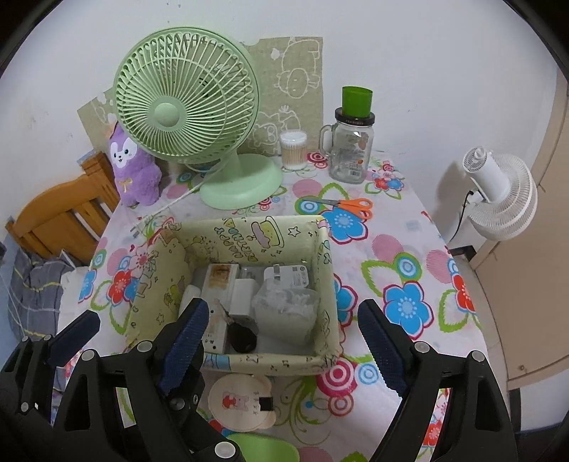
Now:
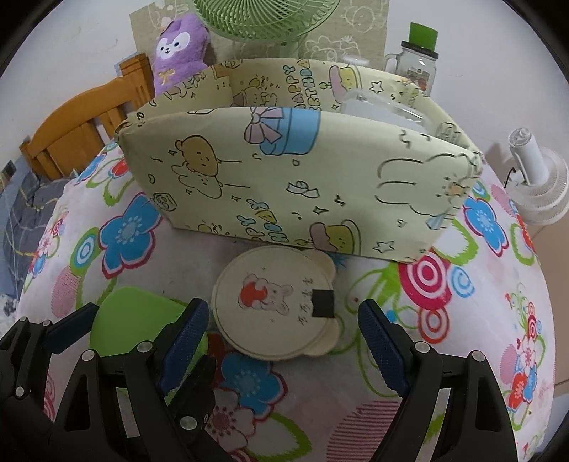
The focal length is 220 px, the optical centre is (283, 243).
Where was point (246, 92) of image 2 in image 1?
[193, 246]
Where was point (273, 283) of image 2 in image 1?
[238, 395]
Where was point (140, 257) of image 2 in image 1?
hidden
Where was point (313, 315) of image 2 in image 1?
[261, 410]
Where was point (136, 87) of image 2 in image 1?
[102, 185]
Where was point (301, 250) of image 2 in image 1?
[251, 375]
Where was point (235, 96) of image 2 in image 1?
[186, 248]
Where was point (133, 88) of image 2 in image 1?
[99, 186]
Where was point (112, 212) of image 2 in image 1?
[124, 341]
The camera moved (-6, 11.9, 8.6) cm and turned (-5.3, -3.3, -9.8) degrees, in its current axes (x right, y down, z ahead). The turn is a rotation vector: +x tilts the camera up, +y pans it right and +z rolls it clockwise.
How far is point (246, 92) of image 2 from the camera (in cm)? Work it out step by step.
Same point in image 1: (193, 246)
Lens distortion: too large to triangulate
Depth ≈ 19.0 cm
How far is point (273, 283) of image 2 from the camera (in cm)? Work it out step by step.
Same point in image 1: (238, 395)
Lens distortion: too large to triangulate
Depth ≈ 13.3 cm
